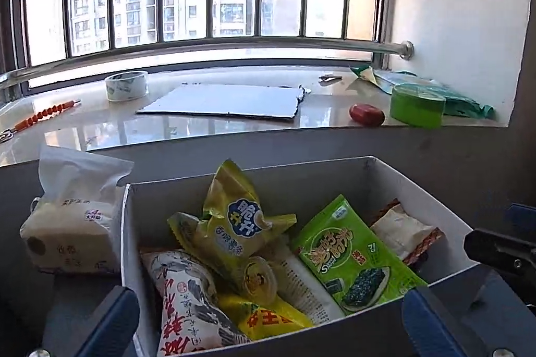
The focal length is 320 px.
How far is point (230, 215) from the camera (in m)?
0.304
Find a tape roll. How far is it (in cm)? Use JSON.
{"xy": [126, 85], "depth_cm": 58.8}
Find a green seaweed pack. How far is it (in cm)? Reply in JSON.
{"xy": [352, 255], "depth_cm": 29.5}
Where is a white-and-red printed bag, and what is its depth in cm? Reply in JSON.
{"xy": [188, 312], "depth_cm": 21.9}
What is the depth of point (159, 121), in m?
0.480
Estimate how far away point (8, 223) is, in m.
0.377
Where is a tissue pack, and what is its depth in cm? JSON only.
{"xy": [73, 221], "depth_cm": 31.4}
